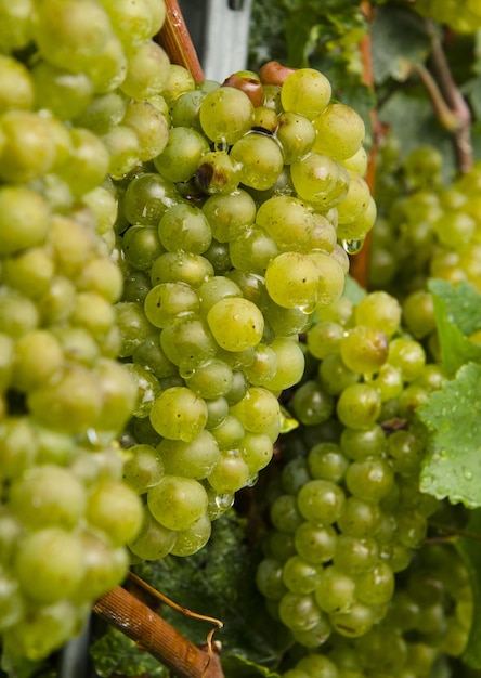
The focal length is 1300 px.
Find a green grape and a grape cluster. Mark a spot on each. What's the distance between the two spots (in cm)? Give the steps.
Green grape: at (49, 564), depth ≈ 24.4 cm
Grape cluster: at (229, 285), depth ≈ 30.2 cm
Gap in the image plane ≈ 6.4 cm
Depth gap = 30.2 - 24.4 = 5.8 cm
Total distance = sqrt(gap in the image plane^2 + depth gap^2) = sqrt(6.4^2 + 5.8^2) = 8.6 cm
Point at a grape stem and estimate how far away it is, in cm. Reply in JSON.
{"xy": [447, 101], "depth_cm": 54.4}
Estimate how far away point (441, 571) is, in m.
0.428
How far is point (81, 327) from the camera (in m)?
0.257
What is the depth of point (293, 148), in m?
0.307
